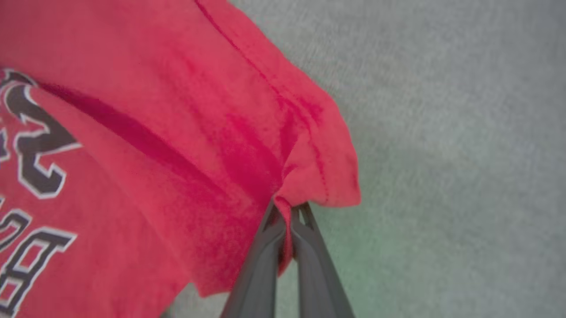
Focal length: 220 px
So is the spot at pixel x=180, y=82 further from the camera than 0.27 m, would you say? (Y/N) N.
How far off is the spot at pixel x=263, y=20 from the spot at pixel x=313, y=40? Approx. 0.03 m.
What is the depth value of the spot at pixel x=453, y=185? Approx. 0.13 m.
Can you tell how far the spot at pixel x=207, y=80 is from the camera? Approx. 0.13 m.
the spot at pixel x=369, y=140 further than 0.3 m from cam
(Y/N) N.
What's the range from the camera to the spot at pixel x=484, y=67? Approx. 0.14 m.
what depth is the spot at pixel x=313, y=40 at Approx. 0.14 m.
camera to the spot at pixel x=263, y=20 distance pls Approx. 0.14 m.
